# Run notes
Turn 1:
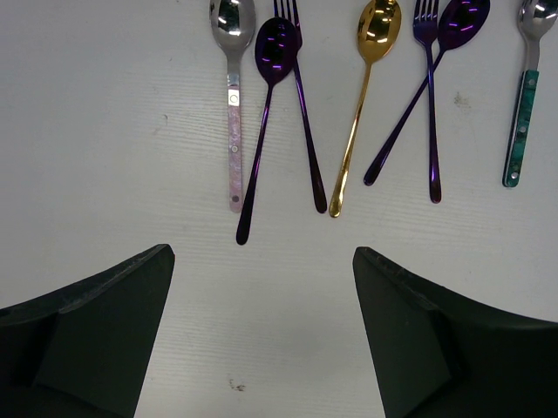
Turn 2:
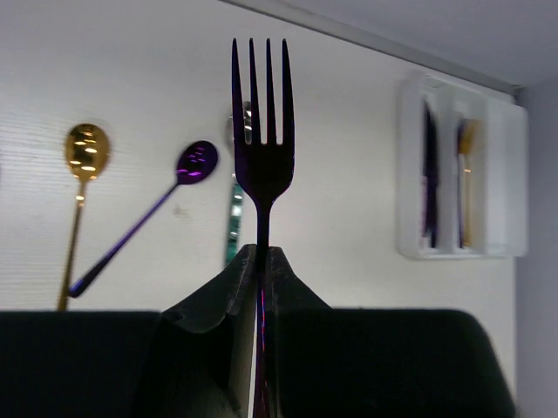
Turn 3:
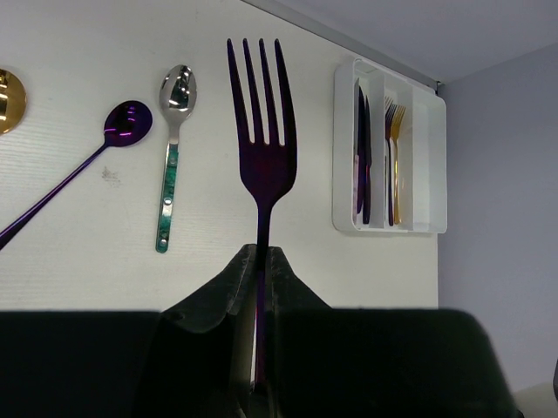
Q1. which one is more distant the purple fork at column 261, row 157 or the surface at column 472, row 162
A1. The surface at column 472, row 162

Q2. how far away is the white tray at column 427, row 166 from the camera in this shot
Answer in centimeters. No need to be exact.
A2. Roughly 67 cm

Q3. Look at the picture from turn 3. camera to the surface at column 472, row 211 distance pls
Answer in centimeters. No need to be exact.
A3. Roughly 69 cm

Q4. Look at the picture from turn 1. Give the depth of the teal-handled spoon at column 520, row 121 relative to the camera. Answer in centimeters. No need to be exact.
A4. Roughly 33 cm

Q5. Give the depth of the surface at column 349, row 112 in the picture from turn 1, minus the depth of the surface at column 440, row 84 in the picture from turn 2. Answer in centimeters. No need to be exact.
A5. -19 cm

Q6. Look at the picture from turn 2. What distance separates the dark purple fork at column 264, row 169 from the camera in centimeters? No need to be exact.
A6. Roughly 13 cm

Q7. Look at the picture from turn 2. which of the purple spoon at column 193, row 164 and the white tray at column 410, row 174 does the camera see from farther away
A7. The white tray

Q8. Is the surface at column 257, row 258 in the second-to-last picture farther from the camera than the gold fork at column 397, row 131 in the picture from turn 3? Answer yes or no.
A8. No

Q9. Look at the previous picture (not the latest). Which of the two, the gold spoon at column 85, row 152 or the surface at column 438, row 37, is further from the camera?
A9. The surface at column 438, row 37

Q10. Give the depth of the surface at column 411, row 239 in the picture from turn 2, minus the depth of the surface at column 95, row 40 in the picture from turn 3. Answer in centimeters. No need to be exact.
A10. 14 cm

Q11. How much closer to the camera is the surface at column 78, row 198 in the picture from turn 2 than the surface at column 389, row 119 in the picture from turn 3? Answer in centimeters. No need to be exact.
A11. 27 cm

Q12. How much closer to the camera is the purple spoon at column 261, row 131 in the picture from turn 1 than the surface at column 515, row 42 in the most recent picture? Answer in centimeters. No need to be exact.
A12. 27 cm

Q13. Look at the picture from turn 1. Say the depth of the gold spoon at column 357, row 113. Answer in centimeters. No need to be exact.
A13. Roughly 33 cm

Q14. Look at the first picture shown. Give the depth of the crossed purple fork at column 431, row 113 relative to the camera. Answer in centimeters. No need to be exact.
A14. Roughly 33 cm

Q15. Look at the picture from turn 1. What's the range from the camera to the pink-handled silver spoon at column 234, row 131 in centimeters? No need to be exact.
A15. Roughly 32 cm

